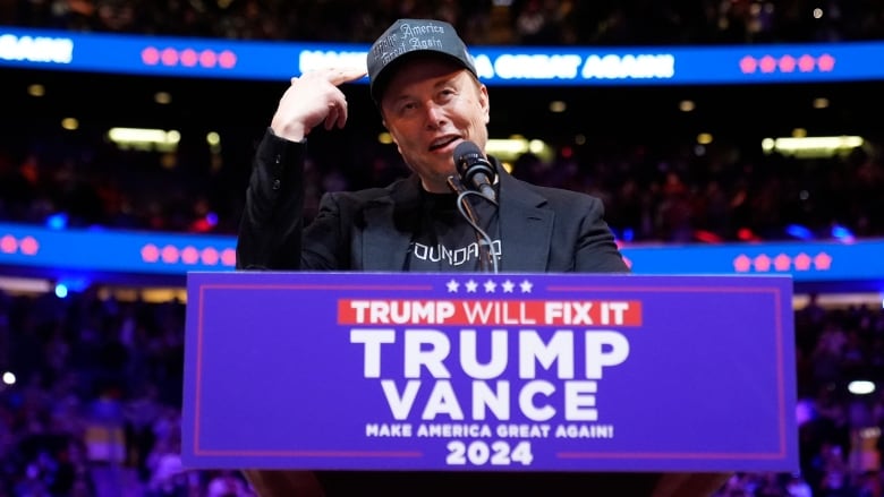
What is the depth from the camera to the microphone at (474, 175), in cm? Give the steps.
Opposite edges: (458, 144), (495, 202)
True size parallel to the image plane ≈ 11.1 cm
Size in pixels = √((495 − 458)² + (202 − 144)²) = 69 px
Focal length ≈ 1270 px
Distance from the camera = focal length × true size / size in pixels = 1270 × 11.1 / 69 = 204.3 cm
